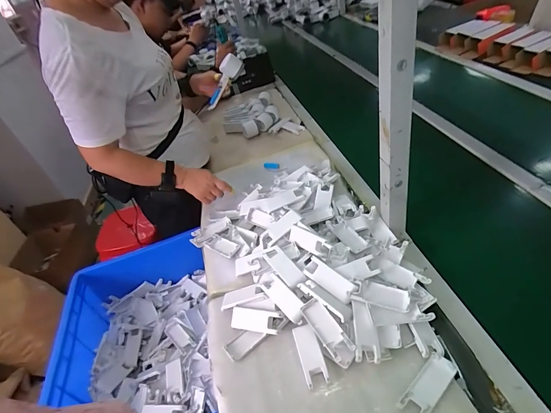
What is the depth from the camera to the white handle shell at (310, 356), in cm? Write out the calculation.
Edge pixels: (294, 328), (312, 388)
Real size across the view ≈ 10.8 cm
Size in the image = √((312 − 294)² + (388 − 328)²) = 63 px
Focal length ≈ 330 px
Depth = focal length × real size ÷ size in the image = 330 × 10.8 ÷ 63 = 56.6 cm
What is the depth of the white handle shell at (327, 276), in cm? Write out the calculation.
Edge pixels: (305, 265), (350, 296)
Real size across the view ≈ 10.1 cm
Size in the image = √((350 − 305)² + (296 − 265)²) = 55 px
Depth = focal length × real size ÷ size in the image = 330 × 10.1 ÷ 55 = 60.6 cm
